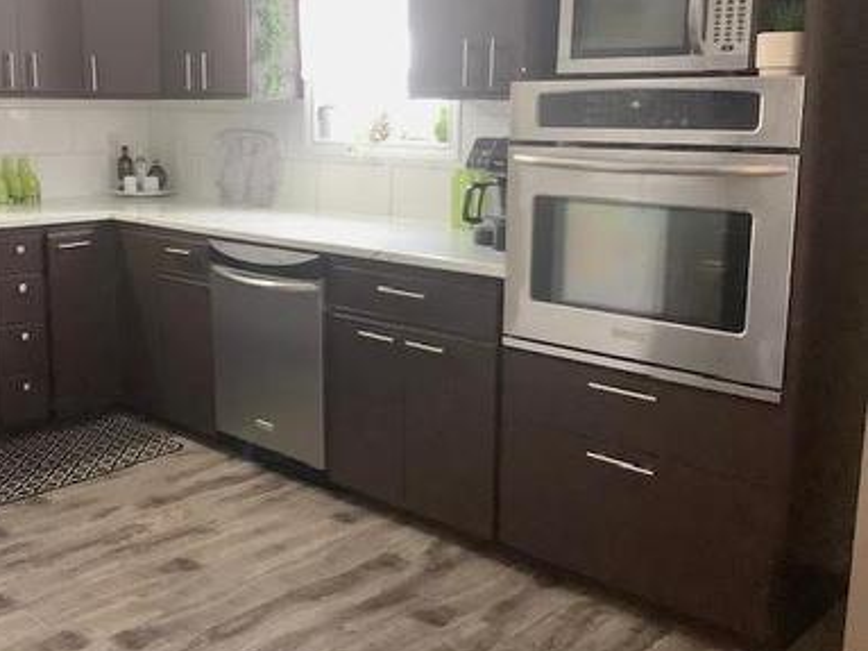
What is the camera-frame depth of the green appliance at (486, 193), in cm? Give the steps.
Opposite edges: (485, 136), (480, 245)
Physical span parallel to the image plane ≈ 36.4 cm
Span in the image = √((485 − 480)² + (245 − 136)²) = 109 px
Focal length ≈ 1030 px
Distance = focal length × physical span / span in the image = 1030 × 36.4 / 109 = 344.0 cm
